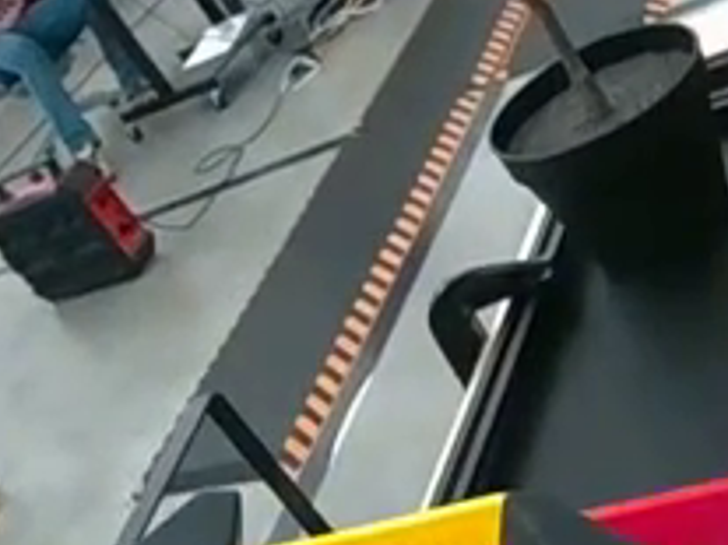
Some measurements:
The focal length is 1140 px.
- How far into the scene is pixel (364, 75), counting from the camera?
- 3.87 m
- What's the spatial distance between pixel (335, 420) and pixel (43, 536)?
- 0.90 m
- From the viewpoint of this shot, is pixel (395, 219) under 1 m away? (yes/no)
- no
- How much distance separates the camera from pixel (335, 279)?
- 2.80 m
